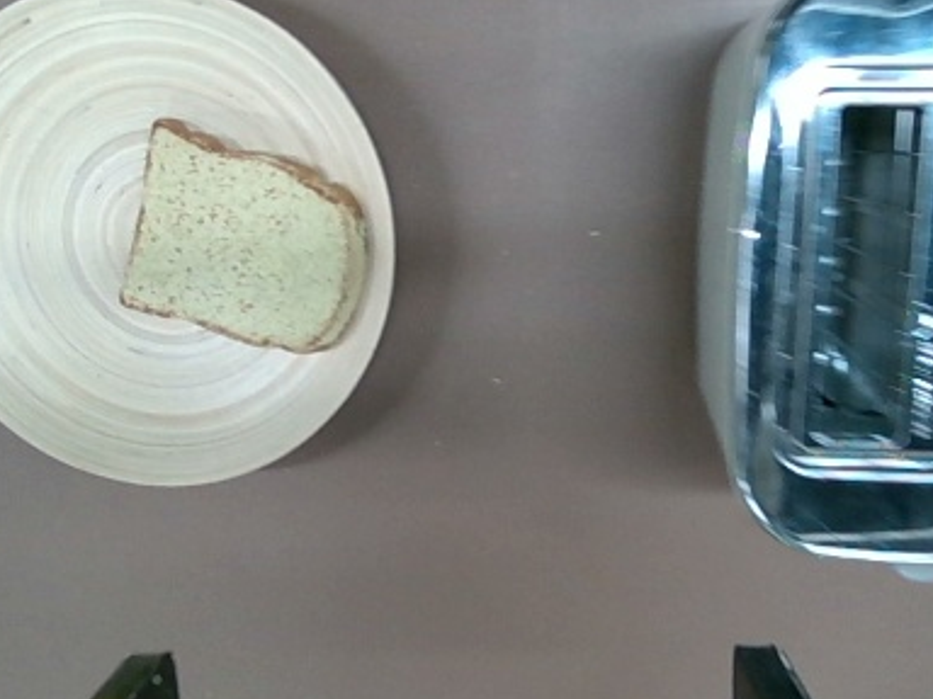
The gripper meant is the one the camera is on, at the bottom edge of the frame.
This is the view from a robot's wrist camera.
up/down move to align with the bread at pixel x=251, y=246 (tool frame) - up by 6.0 cm
TCP correction for the toaster at pixel x=919, y=175 - right by 17.1 cm and up by 9.4 cm
the toaster at pixel x=919, y=175 camera distance - 37.0 cm
sideways move to the bread at pixel x=251, y=246 - left by 14.2 cm
